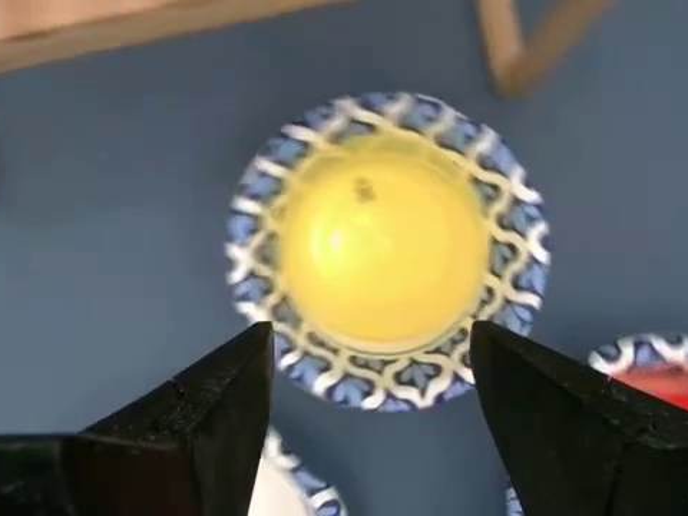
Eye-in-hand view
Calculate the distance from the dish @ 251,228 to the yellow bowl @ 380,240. 8.9cm
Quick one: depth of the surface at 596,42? 32.1cm
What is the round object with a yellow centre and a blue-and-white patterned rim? It is a dish, such as a bowl or plate.
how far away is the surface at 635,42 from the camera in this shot 32.0cm
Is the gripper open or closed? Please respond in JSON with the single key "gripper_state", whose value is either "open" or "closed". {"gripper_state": "open"}
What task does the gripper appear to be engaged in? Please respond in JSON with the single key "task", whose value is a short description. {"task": "apparently approaching a patterned dish with a yellow centre, possibly to pick it up"}
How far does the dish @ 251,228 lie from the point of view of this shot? 27.6cm
